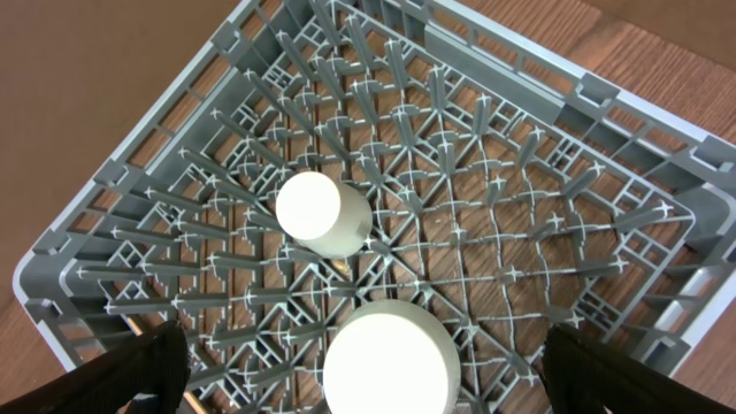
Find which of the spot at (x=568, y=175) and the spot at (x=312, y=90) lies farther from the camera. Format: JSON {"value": "spot at (x=312, y=90)"}
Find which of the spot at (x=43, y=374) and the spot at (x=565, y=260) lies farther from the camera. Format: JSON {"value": "spot at (x=43, y=374)"}
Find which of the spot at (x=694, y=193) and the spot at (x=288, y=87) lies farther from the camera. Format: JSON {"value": "spot at (x=288, y=87)"}
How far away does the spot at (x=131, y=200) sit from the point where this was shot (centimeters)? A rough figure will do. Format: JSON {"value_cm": 43}
